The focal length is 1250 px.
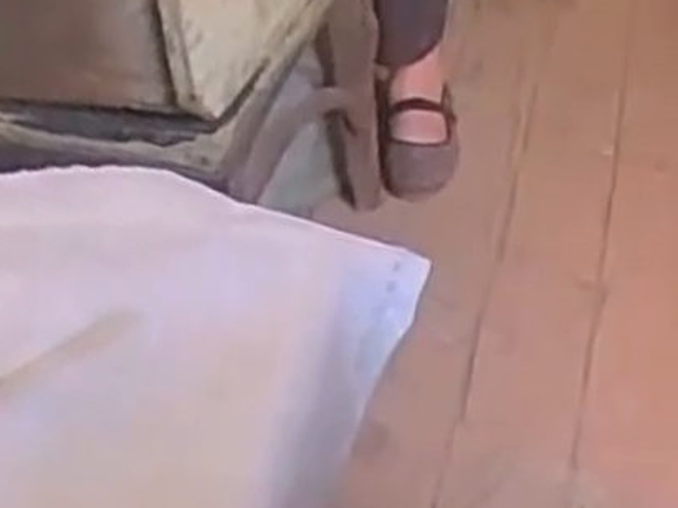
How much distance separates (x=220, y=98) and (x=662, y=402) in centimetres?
57.0

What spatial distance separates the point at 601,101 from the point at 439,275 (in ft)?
1.30

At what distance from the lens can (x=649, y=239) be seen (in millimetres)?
1472

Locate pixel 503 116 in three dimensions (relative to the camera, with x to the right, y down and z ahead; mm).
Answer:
(210, -176, 1627)

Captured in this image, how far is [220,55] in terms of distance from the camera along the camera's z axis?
945 millimetres

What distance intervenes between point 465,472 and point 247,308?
699 mm

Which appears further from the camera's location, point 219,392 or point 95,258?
point 95,258

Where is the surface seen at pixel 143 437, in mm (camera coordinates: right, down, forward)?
(-76, 71, 482)

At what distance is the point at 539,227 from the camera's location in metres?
1.48

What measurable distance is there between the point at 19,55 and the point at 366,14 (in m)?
0.49

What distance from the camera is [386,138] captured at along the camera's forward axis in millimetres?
1585

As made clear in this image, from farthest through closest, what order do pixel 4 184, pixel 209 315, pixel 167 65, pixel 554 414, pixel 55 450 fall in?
pixel 554 414, pixel 167 65, pixel 4 184, pixel 209 315, pixel 55 450

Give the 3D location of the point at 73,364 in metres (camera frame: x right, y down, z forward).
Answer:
(-0.109, 0.046, 0.511)

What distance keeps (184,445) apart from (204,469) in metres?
0.01

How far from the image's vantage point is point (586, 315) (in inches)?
54.58

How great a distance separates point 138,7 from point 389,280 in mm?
387

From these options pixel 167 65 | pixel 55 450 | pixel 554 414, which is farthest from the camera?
pixel 554 414

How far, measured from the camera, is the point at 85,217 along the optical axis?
2.012 feet

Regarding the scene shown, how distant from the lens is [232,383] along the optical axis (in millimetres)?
510

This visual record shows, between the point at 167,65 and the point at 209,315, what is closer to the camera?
the point at 209,315

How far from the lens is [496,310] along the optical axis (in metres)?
1.37

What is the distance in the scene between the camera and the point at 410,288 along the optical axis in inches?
23.31
